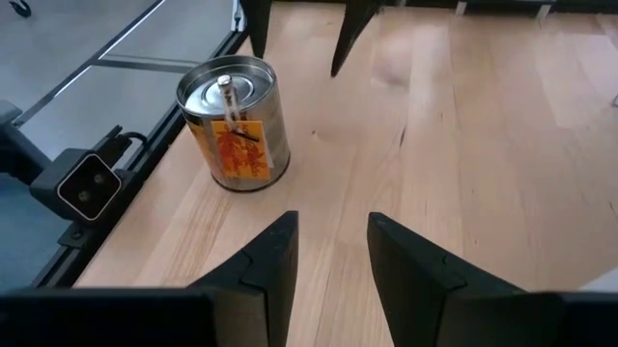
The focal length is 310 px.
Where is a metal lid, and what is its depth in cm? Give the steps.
Position in the image: (249, 71)
Endpoints: (177, 97), (274, 73)
Span in the image = √((274 − 177)² + (97 − 73)²) = 100 px
Physical span ≈ 7.5 cm
Distance from the camera = focal length × physical span / span in the image = 310 × 7.5 / 100 = 23.2 cm
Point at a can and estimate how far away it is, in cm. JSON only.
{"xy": [228, 90], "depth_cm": 22.1}
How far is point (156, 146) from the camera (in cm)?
32.0
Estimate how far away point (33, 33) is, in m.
2.30
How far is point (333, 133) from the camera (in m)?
0.32
